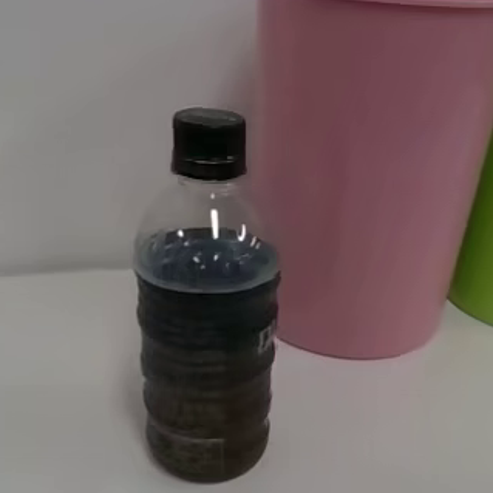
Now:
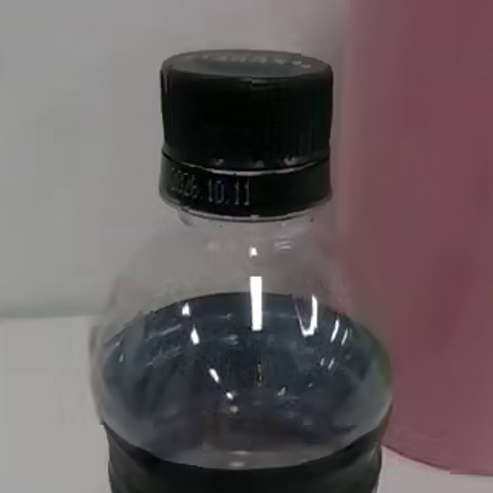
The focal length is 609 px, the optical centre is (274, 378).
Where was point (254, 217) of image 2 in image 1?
[213, 181]
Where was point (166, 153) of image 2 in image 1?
[174, 153]
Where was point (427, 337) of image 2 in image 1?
[312, 267]
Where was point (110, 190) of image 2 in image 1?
[90, 178]
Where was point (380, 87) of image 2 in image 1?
[276, 113]
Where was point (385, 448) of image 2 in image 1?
[292, 348]
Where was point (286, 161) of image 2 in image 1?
[227, 157]
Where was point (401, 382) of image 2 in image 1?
[298, 299]
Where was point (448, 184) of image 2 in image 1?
[317, 171]
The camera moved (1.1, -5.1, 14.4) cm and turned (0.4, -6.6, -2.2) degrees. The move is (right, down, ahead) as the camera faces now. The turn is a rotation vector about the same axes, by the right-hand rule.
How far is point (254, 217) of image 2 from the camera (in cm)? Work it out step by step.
Match in image 1: (213, 181)
Lens distortion: small
With the camera's turn undone = (213, 181) rotated by (-0.4, 6.6, 2.2) degrees = (291, 186)
Shift in x = 291 - 254 = 37 px
Pixels from centre = 291 - 274 = 17 px
Depth = (focal length * move right - pixels from centre * move ahead) / shift = (609 * 1.1 - 17 * 14.4) / 37 = (669.9 - 244.8) / 37 = 425.1 / 37 = 11.5 cm
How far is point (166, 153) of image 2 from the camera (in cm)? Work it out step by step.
Match in image 1: (174, 153)
Lens distortion: small
With the camera's turn undone = (174, 153) rotated by (-0.4, 6.6, 2.2) degrees = (254, 158)
Shift in x = 254 - 166 = 88 px
Pixels from centre = 254 - 274 = -20 px
Depth = (focal length * move right - pixels from centre * move ahead) / shift = (609 * 1.1 - (-20) * 14.4) / 88 = (669.9 - (-288)) / 88 = 957.9 / 88 = 10.9 cm
